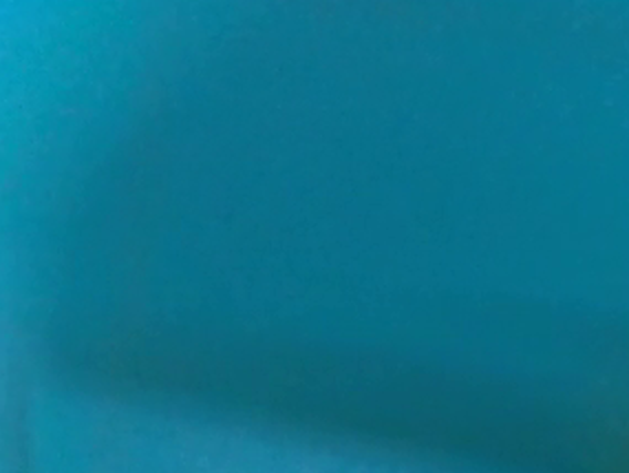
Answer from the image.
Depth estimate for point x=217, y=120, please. Somewhere near 9.0 cm.
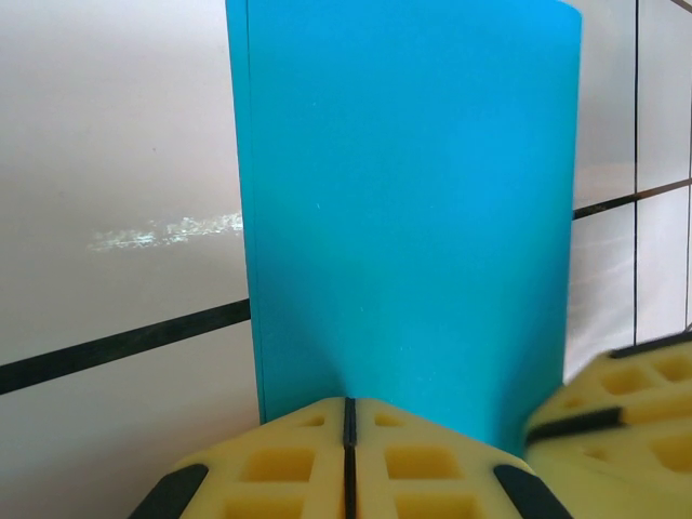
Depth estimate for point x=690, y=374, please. Somewhere near 10.1 cm.
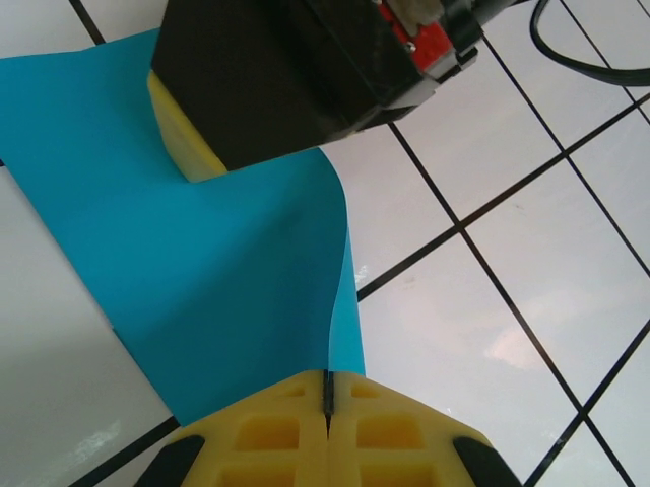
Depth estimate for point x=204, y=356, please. Somewhere near 13.1 cm.
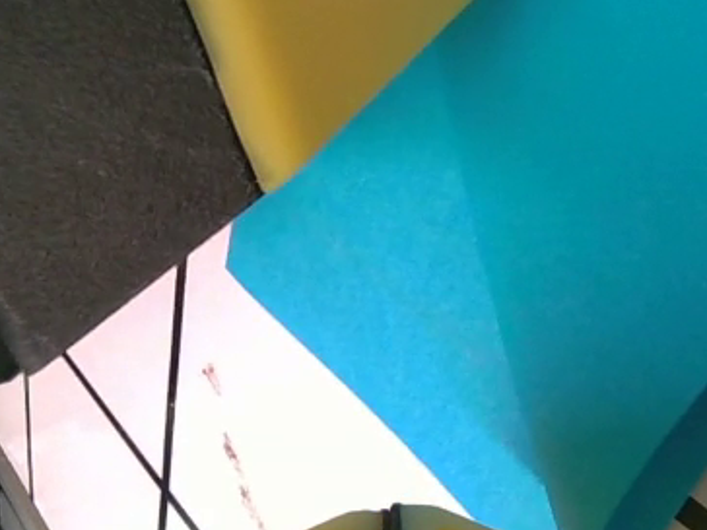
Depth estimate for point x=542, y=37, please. Somewhere near 8.8 cm.
